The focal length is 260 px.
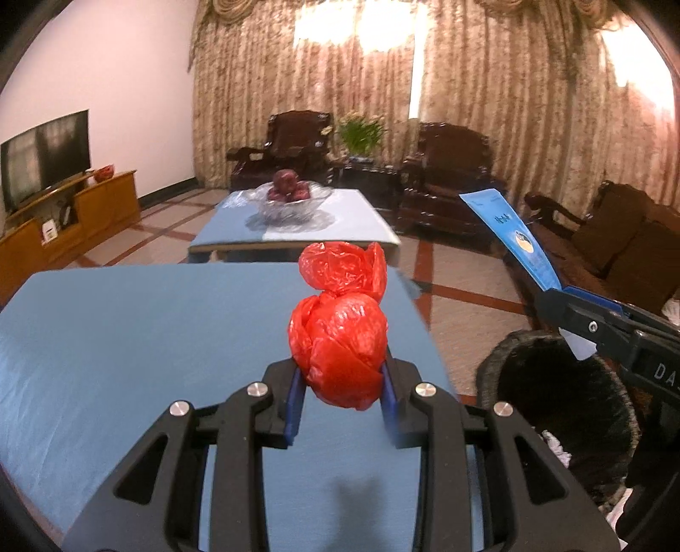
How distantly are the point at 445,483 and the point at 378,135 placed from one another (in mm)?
2314

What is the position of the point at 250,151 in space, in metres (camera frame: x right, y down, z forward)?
(-0.907, -1.261, 2.272)

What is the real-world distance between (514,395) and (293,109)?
3.074 meters

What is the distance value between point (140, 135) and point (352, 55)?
8.595ft

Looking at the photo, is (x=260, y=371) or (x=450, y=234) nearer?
(x=260, y=371)

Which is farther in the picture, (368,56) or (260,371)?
(368,56)

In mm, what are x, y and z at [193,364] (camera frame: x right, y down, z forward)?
(-200, 115, 297)

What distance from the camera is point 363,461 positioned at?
214 millimetres

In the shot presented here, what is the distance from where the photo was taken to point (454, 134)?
6.656ft

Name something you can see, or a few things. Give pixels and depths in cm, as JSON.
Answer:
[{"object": "blue bench", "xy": [128, 340], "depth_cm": 30.5}, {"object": "red bag", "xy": [338, 350], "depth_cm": 8.7}]

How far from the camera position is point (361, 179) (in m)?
2.112

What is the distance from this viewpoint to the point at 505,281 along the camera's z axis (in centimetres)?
149.4

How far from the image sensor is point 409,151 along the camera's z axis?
235.6 cm

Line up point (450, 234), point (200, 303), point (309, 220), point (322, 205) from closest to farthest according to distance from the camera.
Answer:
point (200, 303) → point (309, 220) → point (322, 205) → point (450, 234)

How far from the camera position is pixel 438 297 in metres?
1.309

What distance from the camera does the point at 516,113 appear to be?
176.8 centimetres

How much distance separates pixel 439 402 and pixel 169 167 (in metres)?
3.925

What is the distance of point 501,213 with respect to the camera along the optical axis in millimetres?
139
